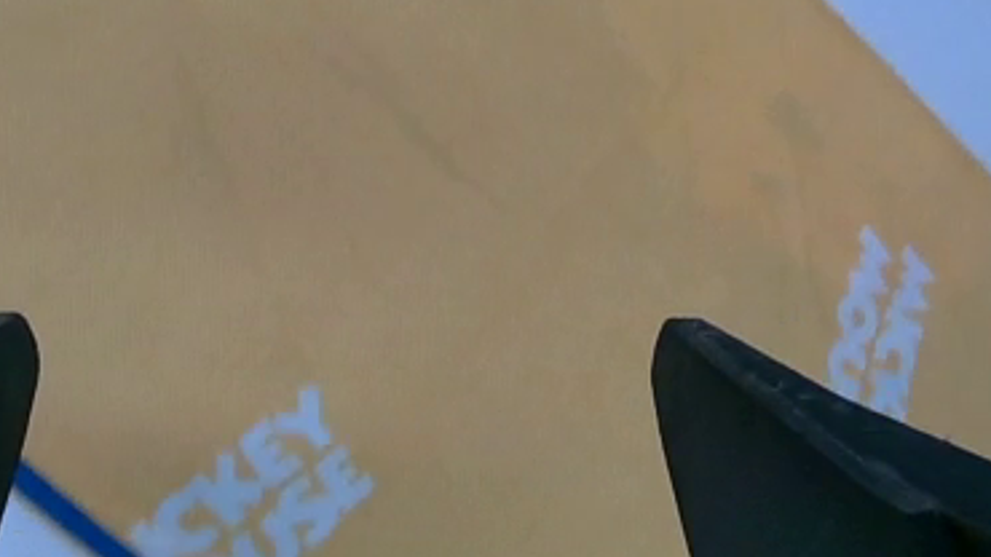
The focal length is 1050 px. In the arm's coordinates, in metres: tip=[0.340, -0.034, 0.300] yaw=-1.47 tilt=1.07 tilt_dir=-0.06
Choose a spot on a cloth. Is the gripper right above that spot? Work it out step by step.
Cloth: at (475, 172)
Where the gripper would land: (168, 369)
Gap right in the image ≈ 0.128 m
Gap up in the image ≈ 0.088 m
Image right, in the arm's axes = (cos(yaw), sin(yaw)) = (cos(-1.47), sin(-1.47)) = (0.101, -0.995)
Image up, in the arm's axes = (-sin(yaw), cos(yaw)) = (0.995, 0.101)
Move = gap right × image right + gap up × image up = 0.128 × (0.101, -0.995) + 0.088 × (0.995, 0.101) = (0.100, -0.118) m
New position = tip + move = (0.340, -0.034) + (0.100, -0.118) = (0.440, -0.152) m
Length of the move = √(0.100² + (-0.118)²) = 0.155 m
Lined up (within 0.02 m)? 0.155 ≥ 0.02, so no
